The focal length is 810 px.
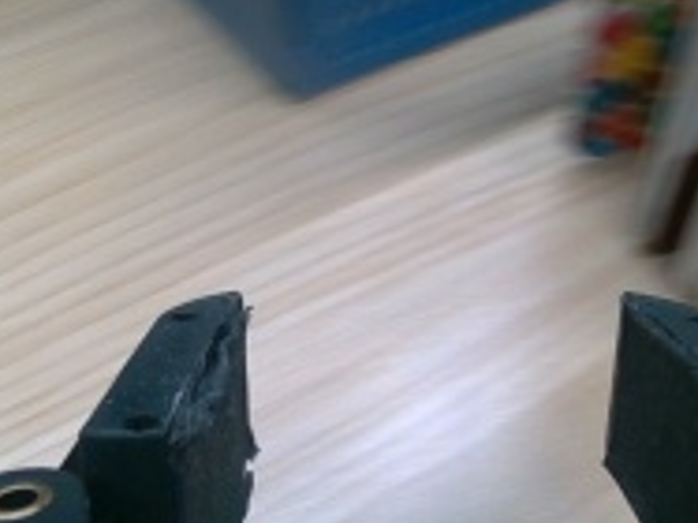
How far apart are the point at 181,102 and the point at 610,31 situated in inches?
4.24

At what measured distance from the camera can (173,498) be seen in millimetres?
70

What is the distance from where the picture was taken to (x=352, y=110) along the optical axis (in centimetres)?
21.0

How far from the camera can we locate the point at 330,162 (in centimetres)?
19.6

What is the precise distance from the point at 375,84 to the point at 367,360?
0.090 meters

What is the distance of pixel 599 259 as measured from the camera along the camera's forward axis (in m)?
0.172

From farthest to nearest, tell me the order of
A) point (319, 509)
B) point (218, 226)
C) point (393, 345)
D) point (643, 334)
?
point (218, 226), point (393, 345), point (319, 509), point (643, 334)

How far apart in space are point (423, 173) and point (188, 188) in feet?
0.182

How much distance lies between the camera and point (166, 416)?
2.82 inches

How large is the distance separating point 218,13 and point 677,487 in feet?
0.615

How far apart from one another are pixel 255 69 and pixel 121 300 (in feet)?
0.270

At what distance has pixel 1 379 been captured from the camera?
0.512 feet

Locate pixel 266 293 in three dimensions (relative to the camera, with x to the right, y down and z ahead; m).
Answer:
(-0.017, 0.007, 0.169)

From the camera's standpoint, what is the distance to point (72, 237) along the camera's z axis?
0.182 meters

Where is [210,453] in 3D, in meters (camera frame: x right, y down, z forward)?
(-0.014, 0.019, 0.080)

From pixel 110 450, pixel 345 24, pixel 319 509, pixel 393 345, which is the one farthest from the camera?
pixel 345 24

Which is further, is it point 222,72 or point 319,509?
point 222,72

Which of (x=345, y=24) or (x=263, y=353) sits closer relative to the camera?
(x=263, y=353)

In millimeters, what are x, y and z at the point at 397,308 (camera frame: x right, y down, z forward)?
(10, 10, 164)

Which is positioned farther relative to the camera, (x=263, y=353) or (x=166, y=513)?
(x=263, y=353)

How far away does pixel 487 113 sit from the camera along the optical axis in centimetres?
20.7

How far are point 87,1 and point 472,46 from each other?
0.119 meters

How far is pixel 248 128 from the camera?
8.14 inches
